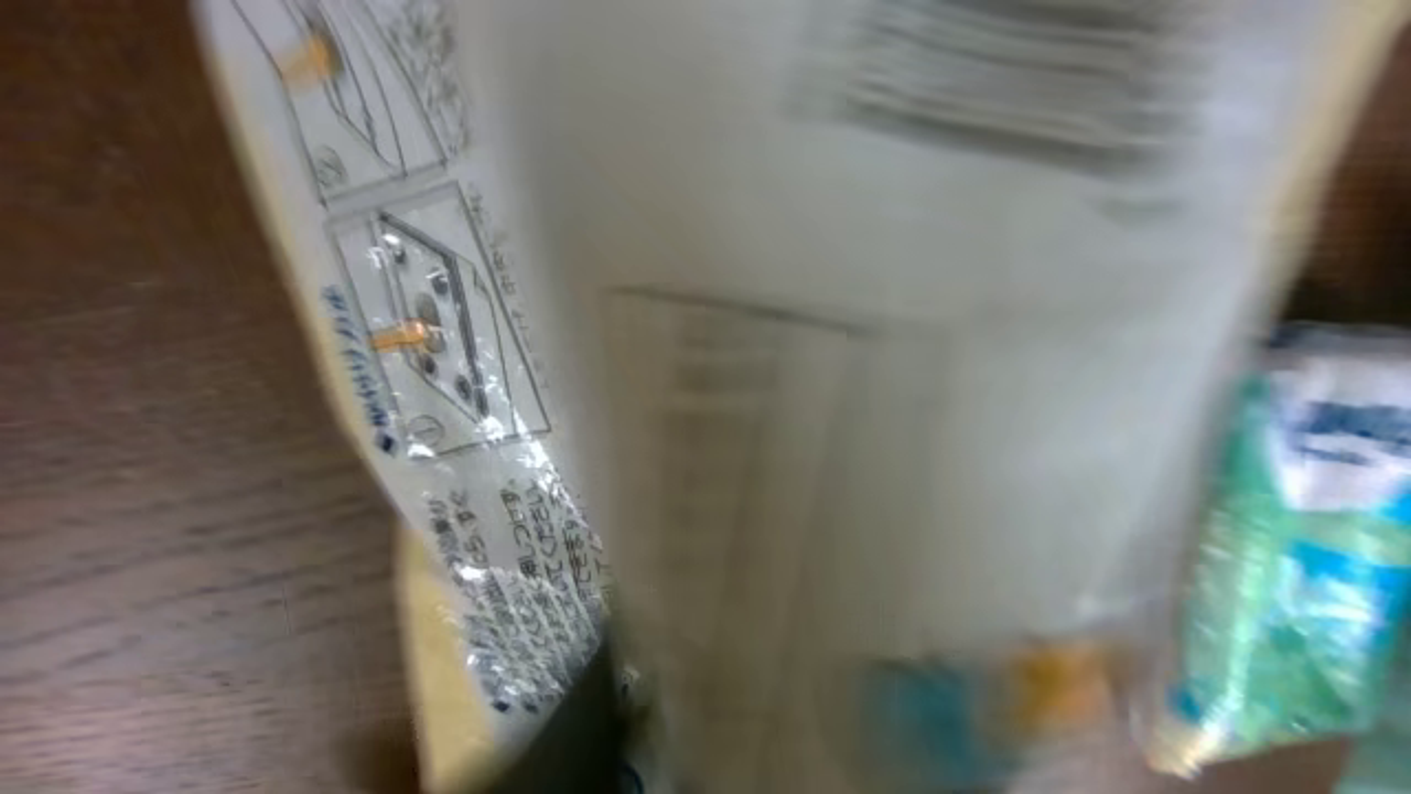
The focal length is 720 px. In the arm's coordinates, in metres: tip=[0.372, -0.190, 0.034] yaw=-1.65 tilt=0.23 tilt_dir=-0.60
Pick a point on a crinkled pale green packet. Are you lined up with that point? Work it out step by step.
Crinkled pale green packet: pixel (1301, 570)
Where the gripper would land: (683, 550)
Offset right in the image: about 0.105 m
Offset up in the image: about -0.002 m
Image right, in the arm's axes = (cos(yaw), sin(yaw)) = (cos(-1.65), sin(-1.65)) = (-0.079, -0.997)
Image up, in the arm's axes = (-sin(yaw), cos(yaw)) = (0.997, -0.079)
Move = offset right * image right + offset up * image up = 0.105 * (-0.079, -0.997) + (-0.002) * (0.997, -0.079) = (-0.010, -0.105) m
New position = tip + move = (0.372, -0.190) + (-0.010, -0.105) = (0.362, -0.295) m
Length of the move = sqrt((-0.010)^2 + (-0.105)^2) = 0.105 m
Lined up (within 0.02 m)? 0.105 >= 0.02, so no
